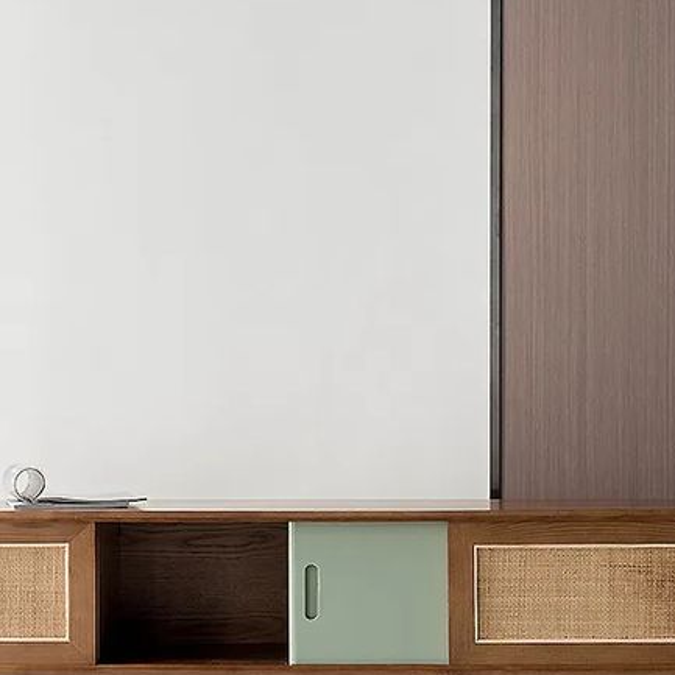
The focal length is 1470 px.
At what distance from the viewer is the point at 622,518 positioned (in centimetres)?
292

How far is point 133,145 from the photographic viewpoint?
3.49 metres

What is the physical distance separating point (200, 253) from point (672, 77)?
46.9 inches

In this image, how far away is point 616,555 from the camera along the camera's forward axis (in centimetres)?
293

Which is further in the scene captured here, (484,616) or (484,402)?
(484,402)

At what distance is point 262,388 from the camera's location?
3478 mm

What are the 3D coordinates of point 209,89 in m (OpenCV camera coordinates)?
(-0.30, -0.59, 3.50)

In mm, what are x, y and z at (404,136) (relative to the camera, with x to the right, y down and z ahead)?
(158, -477, 3516)

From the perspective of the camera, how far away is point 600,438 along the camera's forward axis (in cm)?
349

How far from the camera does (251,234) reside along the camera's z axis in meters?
3.49

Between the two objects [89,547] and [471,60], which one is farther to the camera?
[471,60]

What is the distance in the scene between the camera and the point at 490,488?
11.4 feet

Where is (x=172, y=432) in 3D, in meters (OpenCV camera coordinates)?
(-0.39, 0.22, 3.46)

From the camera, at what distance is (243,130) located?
138 inches

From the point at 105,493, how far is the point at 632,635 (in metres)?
1.26

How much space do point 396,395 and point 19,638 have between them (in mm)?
1082

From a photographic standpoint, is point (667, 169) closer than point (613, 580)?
No

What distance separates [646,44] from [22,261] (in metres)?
1.56

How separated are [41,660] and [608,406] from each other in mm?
1449

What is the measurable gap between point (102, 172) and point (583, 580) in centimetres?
148

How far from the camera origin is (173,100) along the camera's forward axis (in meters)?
3.50
